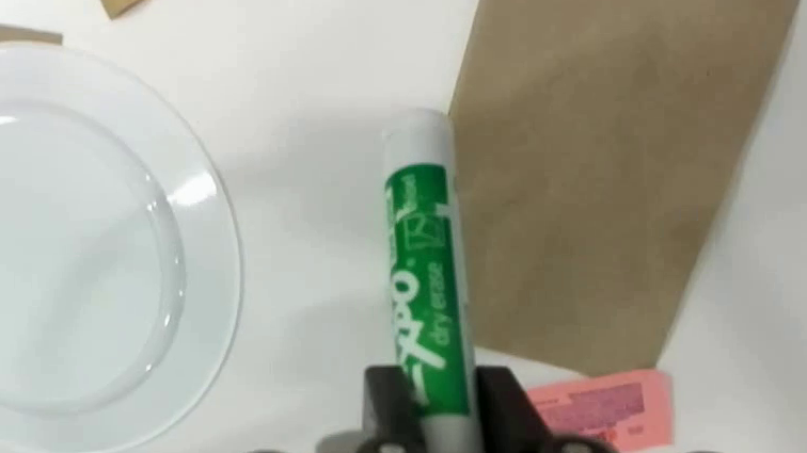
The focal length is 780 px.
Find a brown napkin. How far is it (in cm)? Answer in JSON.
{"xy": [627, 39], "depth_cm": 28.6}
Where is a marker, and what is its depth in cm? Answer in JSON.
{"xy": [428, 281], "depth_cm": 17.0}
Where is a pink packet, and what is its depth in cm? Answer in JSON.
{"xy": [613, 409], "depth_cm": 32.0}
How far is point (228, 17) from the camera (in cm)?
31.0
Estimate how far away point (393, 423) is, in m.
0.14
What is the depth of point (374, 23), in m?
0.30
